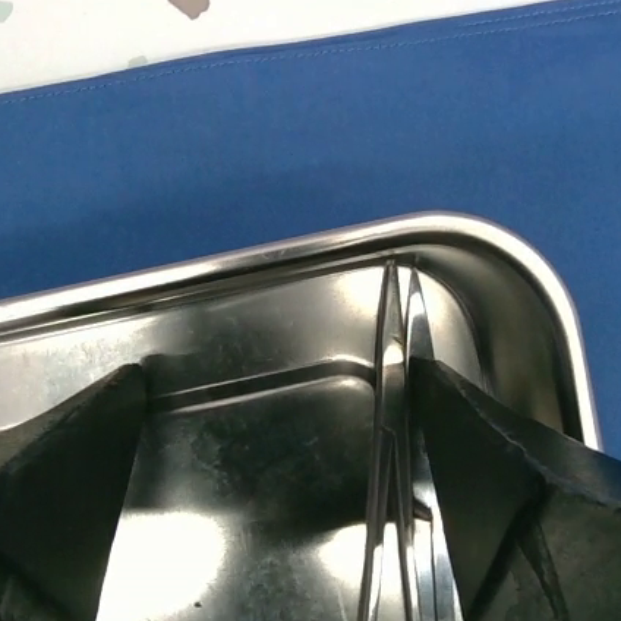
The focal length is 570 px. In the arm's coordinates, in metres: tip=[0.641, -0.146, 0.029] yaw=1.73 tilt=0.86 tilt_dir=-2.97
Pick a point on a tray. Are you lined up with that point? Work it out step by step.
Tray: pixel (277, 349)
Going straight down, the gripper lands at: (283, 368)
Gap right in the picture ≈ -0.001 m
Gap up in the picture ≈ 0.004 m
Picture right, in the arm's axes = (cos(yaw), sin(yaw)) = (cos(1.73), sin(1.73)) = (-0.159, 0.987)
Picture up, in the arm's axes = (-sin(yaw), cos(yaw)) = (-0.987, -0.159)
Move = gap right × picture right + gap up × picture up = -0.001 × (-0.159, 0.987) + 0.004 × (-0.987, -0.159) = (-0.004, -0.002) m
Target = tip + move = (0.641, -0.146) + (-0.004, -0.002) = (0.637, -0.148) m
Length of the move = √((-0.004)² + (-0.002)²) = 0.004 m
Lined up (within 0.02 m)? 0.004 < 0.02, so yes
